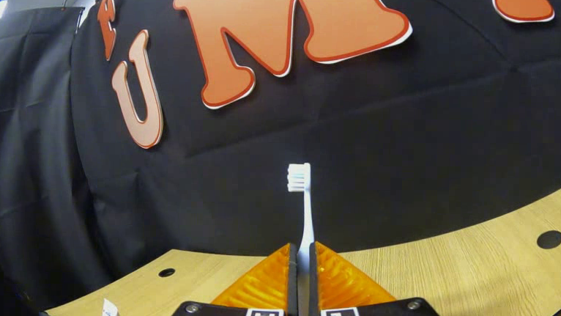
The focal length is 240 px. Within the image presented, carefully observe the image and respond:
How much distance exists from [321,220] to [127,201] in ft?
2.269

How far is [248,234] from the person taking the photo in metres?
0.528

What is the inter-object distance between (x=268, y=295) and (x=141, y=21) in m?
0.686

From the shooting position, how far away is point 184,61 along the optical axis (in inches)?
16.06

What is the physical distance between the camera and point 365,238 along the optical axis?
0.407m

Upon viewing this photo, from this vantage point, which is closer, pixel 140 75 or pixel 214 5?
pixel 214 5

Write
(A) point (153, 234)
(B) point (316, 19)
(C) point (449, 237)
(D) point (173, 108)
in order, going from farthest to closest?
(A) point (153, 234)
(D) point (173, 108)
(C) point (449, 237)
(B) point (316, 19)

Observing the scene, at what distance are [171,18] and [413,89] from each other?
496 mm

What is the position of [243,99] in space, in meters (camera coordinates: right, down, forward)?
(-0.064, -0.112, 0.385)

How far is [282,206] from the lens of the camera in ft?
1.470

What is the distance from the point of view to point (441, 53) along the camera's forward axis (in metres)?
0.226

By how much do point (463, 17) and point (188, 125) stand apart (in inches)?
21.36

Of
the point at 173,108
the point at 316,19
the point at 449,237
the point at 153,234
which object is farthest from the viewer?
the point at 153,234

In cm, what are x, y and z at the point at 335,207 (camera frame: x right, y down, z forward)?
(9.7, 10.2, 40.1)

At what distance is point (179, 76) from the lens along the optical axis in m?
0.430

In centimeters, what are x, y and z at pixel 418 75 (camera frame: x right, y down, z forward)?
(18.3, -12.3, 25.5)

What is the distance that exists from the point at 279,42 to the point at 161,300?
663mm

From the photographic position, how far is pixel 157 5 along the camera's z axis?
1.283 ft

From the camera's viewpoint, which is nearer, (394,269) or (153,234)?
(394,269)

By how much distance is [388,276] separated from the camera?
1.067 feet

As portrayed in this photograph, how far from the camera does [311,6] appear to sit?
10.48 inches

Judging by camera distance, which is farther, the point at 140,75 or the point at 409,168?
the point at 140,75

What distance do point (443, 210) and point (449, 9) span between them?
0.359 meters
